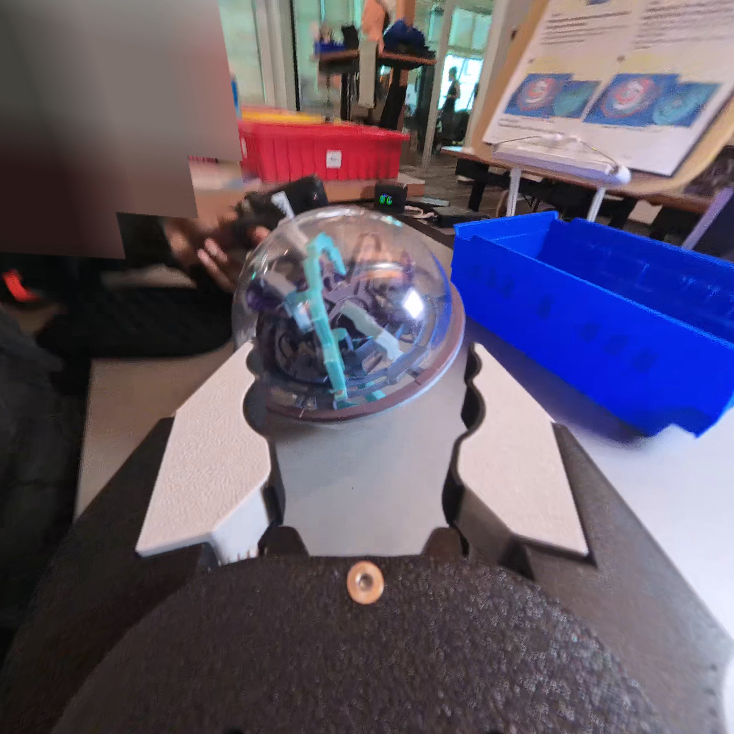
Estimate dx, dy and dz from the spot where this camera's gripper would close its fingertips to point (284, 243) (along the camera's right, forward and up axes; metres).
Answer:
(-0.046, 0.020, 0.055)

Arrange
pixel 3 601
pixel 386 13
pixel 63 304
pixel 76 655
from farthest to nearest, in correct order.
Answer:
pixel 386 13 > pixel 63 304 > pixel 3 601 > pixel 76 655

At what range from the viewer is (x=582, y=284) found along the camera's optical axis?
270 millimetres

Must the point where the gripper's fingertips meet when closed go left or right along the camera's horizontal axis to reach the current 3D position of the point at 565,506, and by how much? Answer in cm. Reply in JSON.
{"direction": "right", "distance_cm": 4.2}

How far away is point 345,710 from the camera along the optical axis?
0.038 m

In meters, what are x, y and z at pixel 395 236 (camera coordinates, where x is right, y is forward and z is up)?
(0.016, 0.179, 0.076)

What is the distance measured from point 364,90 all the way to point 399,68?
1.045 meters

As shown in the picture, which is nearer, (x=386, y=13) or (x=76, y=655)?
(x=76, y=655)

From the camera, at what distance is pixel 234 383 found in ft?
0.330

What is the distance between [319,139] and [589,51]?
1.742ft

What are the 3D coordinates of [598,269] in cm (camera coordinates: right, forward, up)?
(32.2, 42.8, 13.5)

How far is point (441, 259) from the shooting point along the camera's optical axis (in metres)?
0.553

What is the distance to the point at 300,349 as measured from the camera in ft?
0.534

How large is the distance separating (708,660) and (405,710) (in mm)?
240

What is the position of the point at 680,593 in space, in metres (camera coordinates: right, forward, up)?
(0.053, 0.052, -0.038)

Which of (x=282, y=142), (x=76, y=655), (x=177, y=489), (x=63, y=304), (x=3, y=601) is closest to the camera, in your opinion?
(x=76, y=655)

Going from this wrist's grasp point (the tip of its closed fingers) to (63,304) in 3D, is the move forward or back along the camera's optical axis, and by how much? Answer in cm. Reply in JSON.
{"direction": "forward", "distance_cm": 19.4}

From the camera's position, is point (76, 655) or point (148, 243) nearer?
point (76, 655)

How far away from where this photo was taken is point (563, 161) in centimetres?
43.6

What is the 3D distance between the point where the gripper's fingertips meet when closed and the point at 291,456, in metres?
0.128

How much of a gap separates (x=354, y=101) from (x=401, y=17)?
0.983 metres

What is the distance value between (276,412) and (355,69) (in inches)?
149.44

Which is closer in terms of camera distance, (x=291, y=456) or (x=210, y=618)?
(x=210, y=618)

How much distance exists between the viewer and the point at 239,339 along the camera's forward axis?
175 mm

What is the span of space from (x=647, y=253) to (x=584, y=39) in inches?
12.67

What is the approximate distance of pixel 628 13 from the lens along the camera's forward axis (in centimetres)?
39.6

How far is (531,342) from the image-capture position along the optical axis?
1.115 ft
